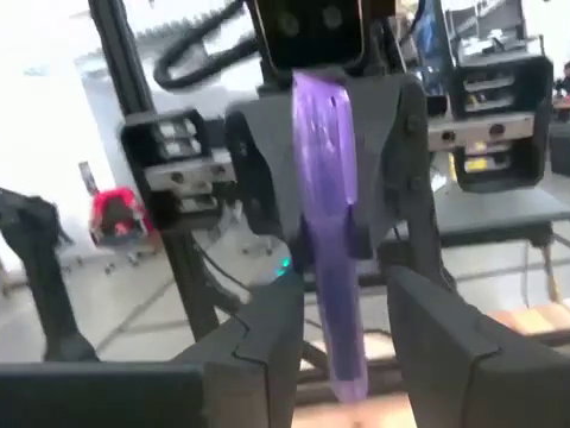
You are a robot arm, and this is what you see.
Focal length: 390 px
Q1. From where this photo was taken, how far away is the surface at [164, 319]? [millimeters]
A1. 3253

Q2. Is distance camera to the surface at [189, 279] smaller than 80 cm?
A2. Yes

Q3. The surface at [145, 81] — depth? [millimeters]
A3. 538

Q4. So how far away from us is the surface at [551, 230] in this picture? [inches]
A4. 31.7

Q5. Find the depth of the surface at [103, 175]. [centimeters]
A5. 533.8

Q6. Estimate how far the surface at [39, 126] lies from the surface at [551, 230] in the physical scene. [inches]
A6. 224.0

